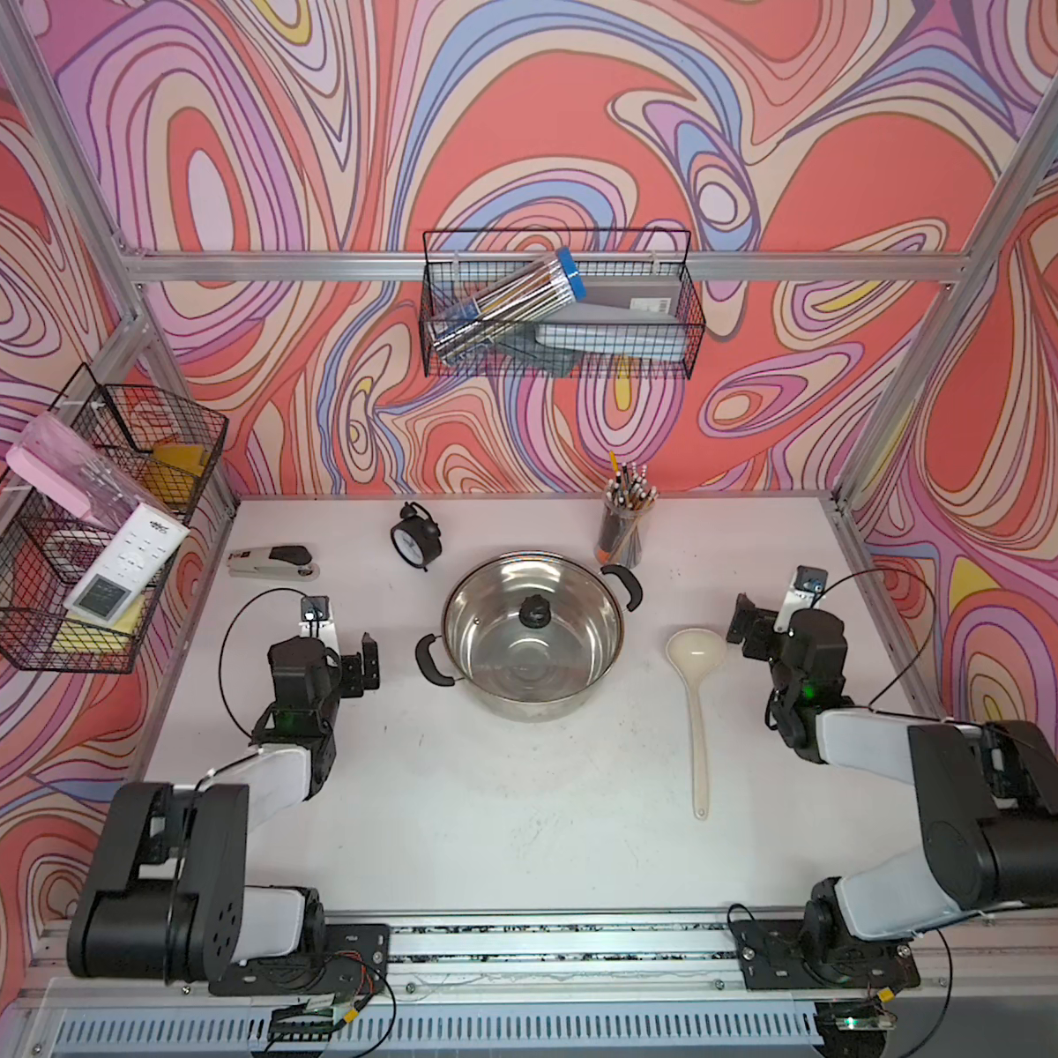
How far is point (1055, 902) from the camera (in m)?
0.457
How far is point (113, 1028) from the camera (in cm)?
71.0
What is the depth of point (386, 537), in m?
1.112
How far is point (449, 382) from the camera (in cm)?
108.4
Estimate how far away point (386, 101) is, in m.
0.788
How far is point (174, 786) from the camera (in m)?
0.492
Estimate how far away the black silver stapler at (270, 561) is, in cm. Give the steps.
Endpoints: (226, 561), (313, 561)
Actual size ≈ 15.2 cm
Size in the image = 313 − 226 = 87 px
Focal length ≈ 650 px
Distance from the camera = focal length × actual size ÷ size in the image = 650 × 15.2 ÷ 87 = 113.6 cm
